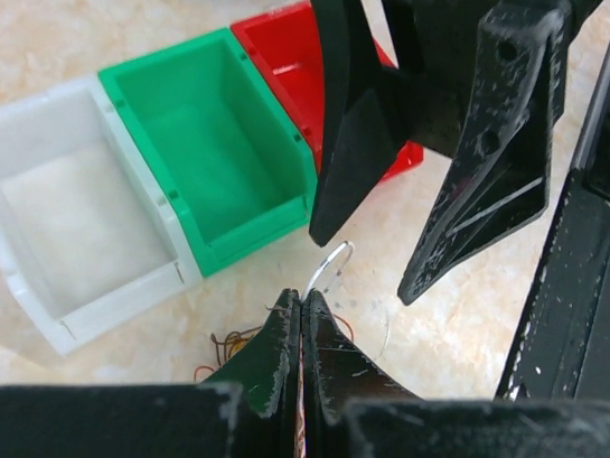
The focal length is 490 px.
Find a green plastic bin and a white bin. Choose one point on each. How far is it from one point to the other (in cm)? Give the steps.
Green plastic bin: pixel (223, 147), depth ≈ 46.7 cm
White bin: pixel (78, 220), depth ≈ 41.9 cm
Offset in the image plane ≈ 13.8 cm
Depth offset = 46.7 - 41.9 = 4.8 cm
Straight-line distance = √(offset in the image plane² + depth offset²) = √(13.8² + 4.8²) = 14.6 cm
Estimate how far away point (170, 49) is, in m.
0.402
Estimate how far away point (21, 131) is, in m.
0.380
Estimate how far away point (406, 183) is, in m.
0.497
